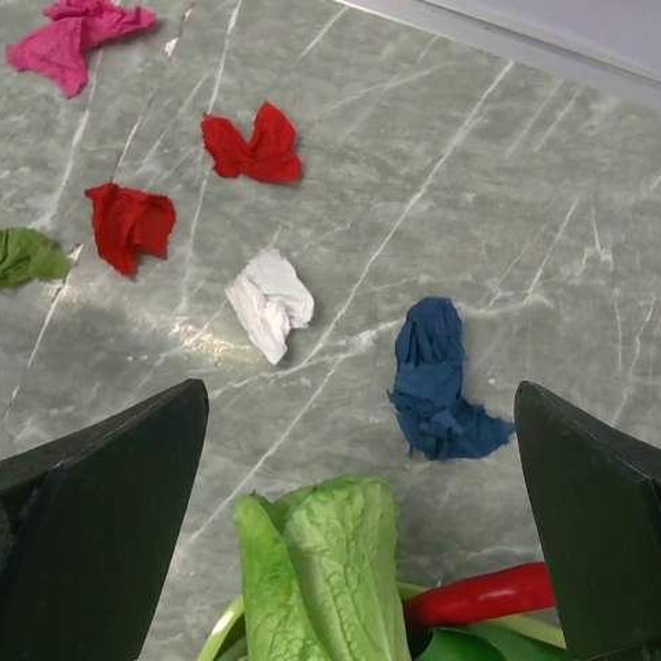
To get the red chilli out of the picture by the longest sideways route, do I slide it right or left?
left
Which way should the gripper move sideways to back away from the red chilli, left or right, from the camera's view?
left
